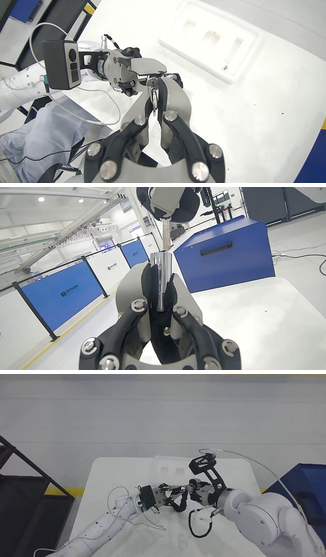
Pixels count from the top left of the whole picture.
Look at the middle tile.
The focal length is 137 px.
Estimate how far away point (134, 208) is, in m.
5.288
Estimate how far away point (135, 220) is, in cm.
617.7
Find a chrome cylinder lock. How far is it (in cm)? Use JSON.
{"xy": [161, 266], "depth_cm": 11.4}
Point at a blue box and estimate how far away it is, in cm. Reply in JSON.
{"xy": [225, 257], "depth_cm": 62.0}
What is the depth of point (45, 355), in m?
2.024
